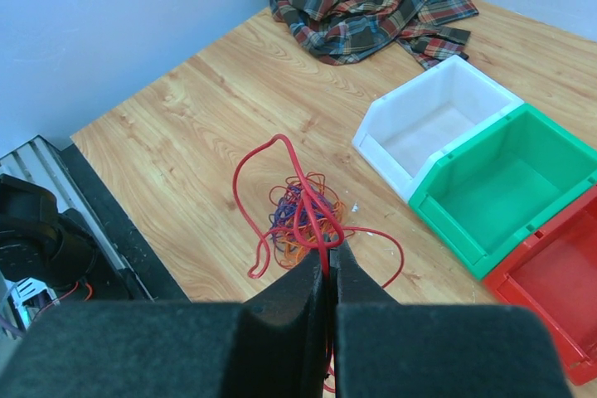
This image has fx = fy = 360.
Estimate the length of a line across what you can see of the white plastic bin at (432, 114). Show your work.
Physical size ≈ 18.4 cm
Opposite edges: (373, 166), (482, 73)
Size in pixels = √((482 - 373)² + (166 - 73)²) = 143 px
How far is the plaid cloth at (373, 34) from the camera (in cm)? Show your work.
Physical size ≈ 31.1 cm
Opposite edges: (292, 34), (468, 34)
Size in pixels = 468 - 292 = 176 px
Depth = focal length × physical size / size in pixels = 360 × 31.1 / 176 = 63.6 cm
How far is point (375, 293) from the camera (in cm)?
8.4
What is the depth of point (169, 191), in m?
0.526
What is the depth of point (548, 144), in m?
0.417
